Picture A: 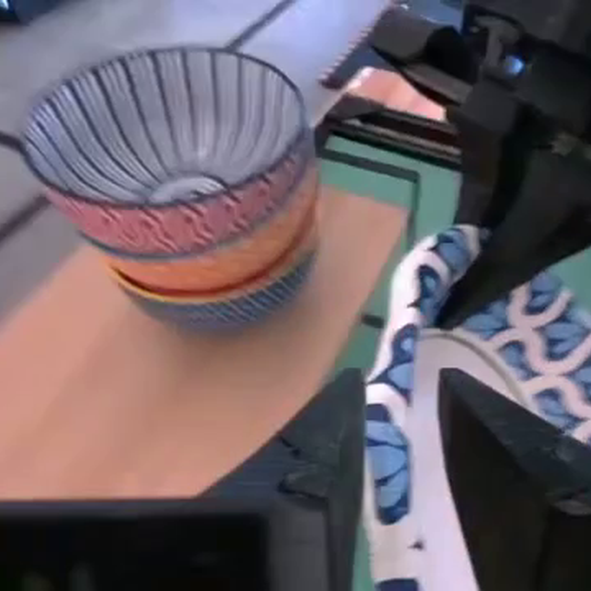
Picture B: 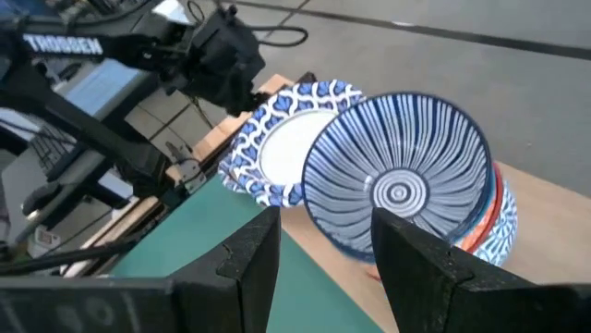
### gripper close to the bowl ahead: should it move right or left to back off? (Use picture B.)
left

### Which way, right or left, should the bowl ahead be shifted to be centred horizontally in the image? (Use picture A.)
right

